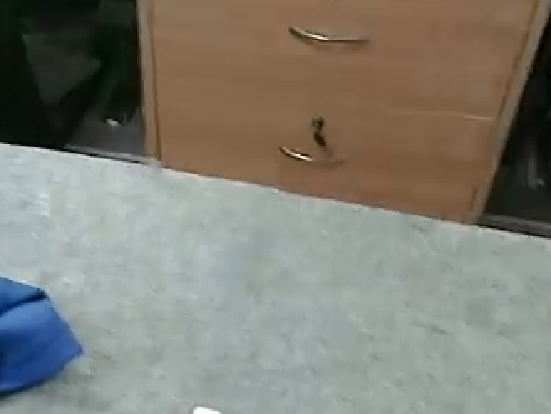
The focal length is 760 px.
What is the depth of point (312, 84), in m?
1.139
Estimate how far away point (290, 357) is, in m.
0.325
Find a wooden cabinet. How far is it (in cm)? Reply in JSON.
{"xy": [345, 72], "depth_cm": 111.2}
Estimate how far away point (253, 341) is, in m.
0.332
